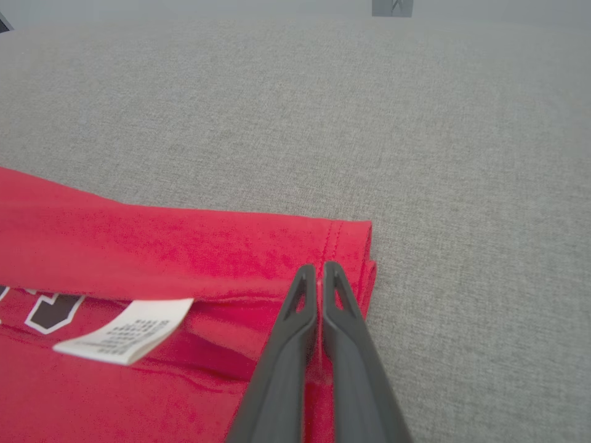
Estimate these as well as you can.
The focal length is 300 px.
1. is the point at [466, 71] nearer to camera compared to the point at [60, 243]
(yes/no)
no
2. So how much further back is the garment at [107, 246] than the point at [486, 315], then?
About 0.042 metres.
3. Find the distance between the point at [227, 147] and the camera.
Estimated at 0.199 metres.
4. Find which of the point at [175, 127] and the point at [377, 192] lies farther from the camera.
Farther: the point at [175, 127]
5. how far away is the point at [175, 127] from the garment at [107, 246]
Somewhere around 0.101 metres.
